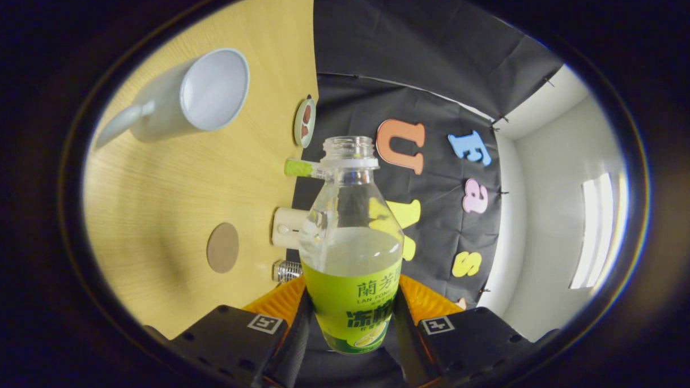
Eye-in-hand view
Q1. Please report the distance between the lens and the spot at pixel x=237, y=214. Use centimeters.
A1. 36.3

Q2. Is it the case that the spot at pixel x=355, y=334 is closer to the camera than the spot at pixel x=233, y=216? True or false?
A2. true

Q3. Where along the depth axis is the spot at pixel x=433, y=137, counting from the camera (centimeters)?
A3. 92.1

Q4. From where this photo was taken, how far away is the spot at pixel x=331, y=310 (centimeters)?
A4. 9.2

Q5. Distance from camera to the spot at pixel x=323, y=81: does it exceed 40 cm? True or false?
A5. true

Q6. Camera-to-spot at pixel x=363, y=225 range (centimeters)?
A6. 9.1

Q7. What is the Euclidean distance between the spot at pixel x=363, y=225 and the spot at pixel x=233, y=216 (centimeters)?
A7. 36.1

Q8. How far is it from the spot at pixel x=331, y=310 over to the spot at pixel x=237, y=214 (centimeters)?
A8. 36.3

